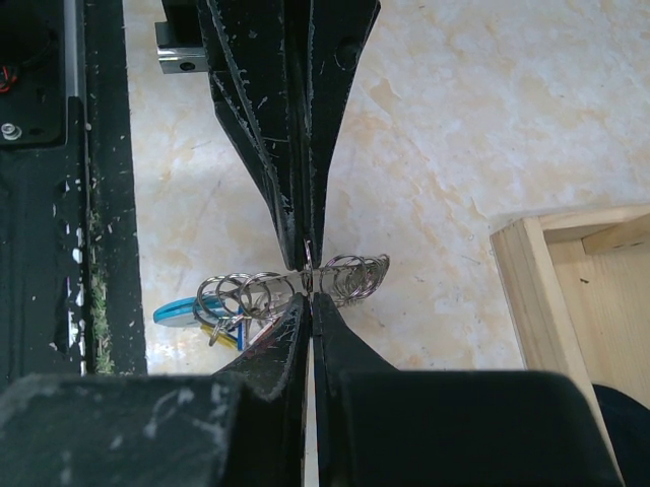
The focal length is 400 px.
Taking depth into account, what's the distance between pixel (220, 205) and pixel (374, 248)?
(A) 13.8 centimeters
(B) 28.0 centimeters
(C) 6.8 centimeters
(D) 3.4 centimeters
(A)
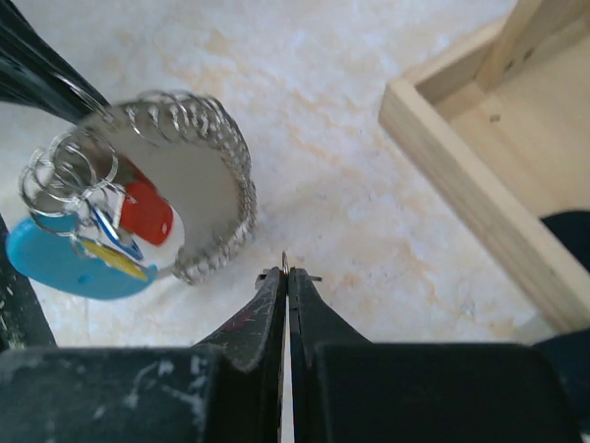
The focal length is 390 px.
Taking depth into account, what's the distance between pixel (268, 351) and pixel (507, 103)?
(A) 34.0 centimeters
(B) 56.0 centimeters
(A)
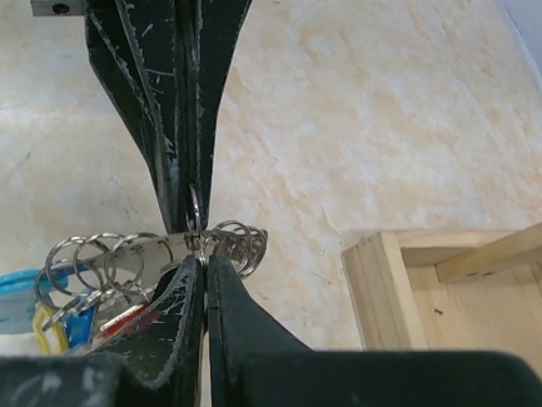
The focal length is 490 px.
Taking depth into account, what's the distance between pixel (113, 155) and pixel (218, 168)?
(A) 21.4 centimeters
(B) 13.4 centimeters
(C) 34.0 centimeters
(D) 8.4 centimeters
(D)
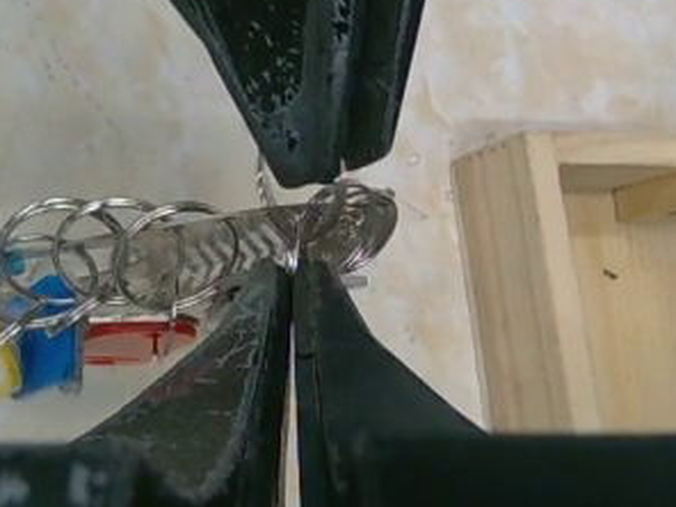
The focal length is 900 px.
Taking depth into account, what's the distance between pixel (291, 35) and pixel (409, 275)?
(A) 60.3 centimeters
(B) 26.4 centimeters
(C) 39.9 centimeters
(B)
